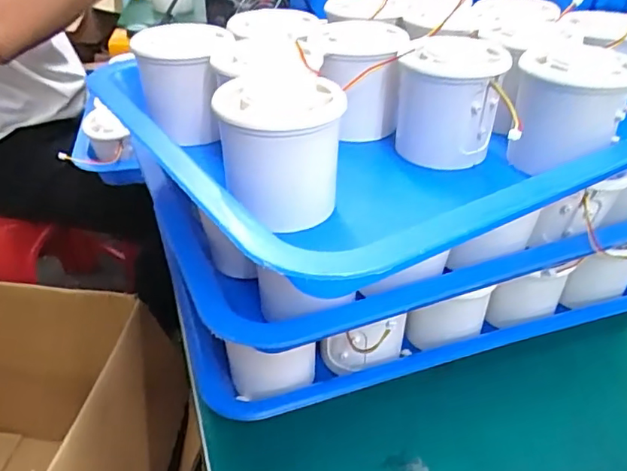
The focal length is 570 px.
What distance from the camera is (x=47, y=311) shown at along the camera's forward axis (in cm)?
90.5

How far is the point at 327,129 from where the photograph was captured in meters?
0.236

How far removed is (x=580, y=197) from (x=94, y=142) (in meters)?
0.414

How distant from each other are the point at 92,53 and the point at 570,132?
5.749ft

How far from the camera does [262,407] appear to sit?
11.88 inches

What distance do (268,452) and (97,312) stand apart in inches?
26.44

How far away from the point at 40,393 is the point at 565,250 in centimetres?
97.2

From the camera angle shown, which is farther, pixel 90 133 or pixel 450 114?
pixel 90 133

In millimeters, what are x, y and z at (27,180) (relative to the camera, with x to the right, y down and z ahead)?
(-474, -92, 938)

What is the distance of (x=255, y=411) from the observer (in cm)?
30.0

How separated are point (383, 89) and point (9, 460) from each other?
113.4 cm

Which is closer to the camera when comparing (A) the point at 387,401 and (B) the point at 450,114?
(B) the point at 450,114

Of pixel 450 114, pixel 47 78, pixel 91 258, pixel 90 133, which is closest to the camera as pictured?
pixel 450 114

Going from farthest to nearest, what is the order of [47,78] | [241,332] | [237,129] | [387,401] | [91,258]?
[91,258] → [47,78] → [387,401] → [241,332] → [237,129]

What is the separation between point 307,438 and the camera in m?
0.312

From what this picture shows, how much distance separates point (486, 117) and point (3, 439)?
118.1cm

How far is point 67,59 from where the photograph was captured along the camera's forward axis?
1.029 m

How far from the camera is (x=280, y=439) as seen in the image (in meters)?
0.311

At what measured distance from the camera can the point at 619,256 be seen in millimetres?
376

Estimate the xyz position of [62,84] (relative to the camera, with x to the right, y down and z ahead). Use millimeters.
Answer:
(-443, -266, 996)

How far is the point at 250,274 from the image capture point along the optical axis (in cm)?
32.5

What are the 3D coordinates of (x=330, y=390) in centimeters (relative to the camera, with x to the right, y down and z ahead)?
(0.9, 8.5, 31.1)

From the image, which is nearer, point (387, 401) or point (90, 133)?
point (387, 401)
